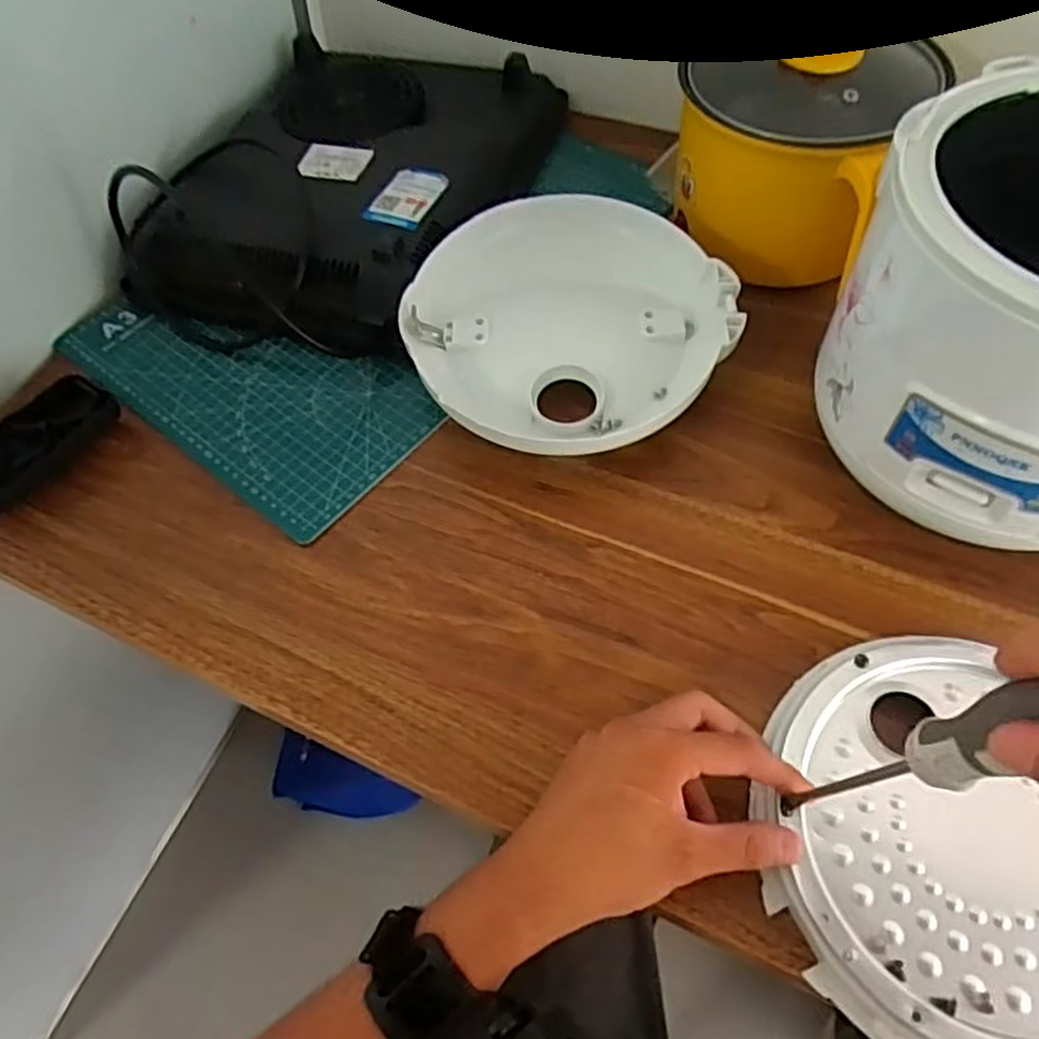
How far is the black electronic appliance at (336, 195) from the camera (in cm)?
60.6
